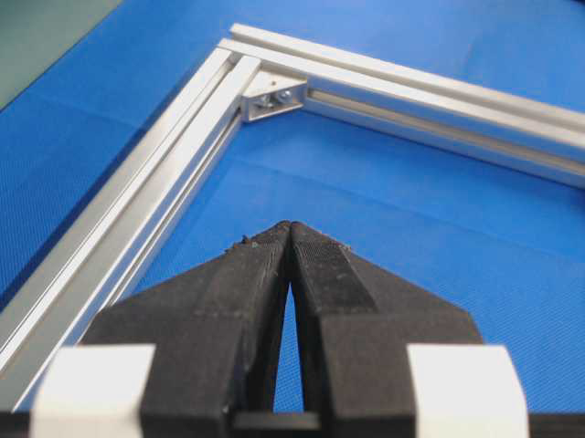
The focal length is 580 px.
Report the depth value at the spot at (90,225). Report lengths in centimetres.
It's roughly 25 centimetres from the lens.

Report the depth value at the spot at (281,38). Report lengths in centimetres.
The depth is 35 centimetres.

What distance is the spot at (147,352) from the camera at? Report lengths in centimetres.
Around 7 centimetres.

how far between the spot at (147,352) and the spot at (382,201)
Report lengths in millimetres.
Best guess: 252 millimetres.

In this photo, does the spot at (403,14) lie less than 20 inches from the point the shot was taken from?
Yes

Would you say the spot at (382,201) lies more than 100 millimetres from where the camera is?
Yes

